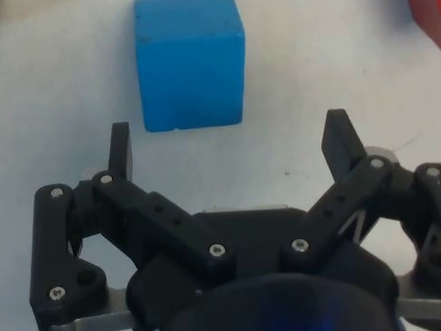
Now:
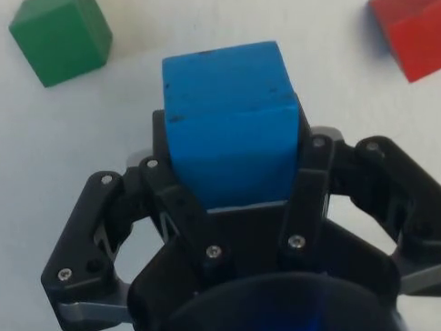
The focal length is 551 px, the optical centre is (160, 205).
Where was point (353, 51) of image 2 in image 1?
[365, 12]
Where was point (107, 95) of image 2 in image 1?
[4, 73]
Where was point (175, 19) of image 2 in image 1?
out of view
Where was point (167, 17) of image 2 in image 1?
out of view
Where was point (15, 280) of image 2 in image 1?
out of view
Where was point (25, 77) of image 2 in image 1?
out of view
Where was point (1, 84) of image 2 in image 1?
out of view
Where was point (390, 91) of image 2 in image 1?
[412, 73]
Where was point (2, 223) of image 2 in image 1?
out of view
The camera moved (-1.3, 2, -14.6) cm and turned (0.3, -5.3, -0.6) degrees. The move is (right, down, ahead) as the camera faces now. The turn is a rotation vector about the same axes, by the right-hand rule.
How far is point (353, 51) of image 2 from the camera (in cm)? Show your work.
Same point in image 1: (365, 12)
Lens distortion: small
With the camera's turn undone = (365, 12) rotated by (-0.3, 5.3, 0.6) degrees = (427, 10)
Parallax in x = 427 - 353 = 74 px
Pixels from centre = 427 - 160 = 267 px
Depth = (focal length * move right - pixels from centre * move ahead) / parallax = (551 * (-1.3) - 267 * (-14.6)) / 74 = (-716.3 - (-3898.2)) / 74 = 3181.9 / 74 = 43.0 cm
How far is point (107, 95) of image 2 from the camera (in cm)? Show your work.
Same point in image 1: (4, 73)
Lens distortion: small
With the camera's turn undone = (4, 73) rotated by (-0.3, 5.3, 0.6) degrees = (59, 77)
Parallax in x = 59 - 107 = -48 px
Pixels from centre = 59 - 160 = -101 px
Depth = (focal length * move right - pixels from centre * move ahead) / parallax = (551 * (-1.3) - (-101) * (-14.6)) / (-48) = (-716.3 - 1474.6) / (-48) = -2190.9 / (-48) = 45.6 cm
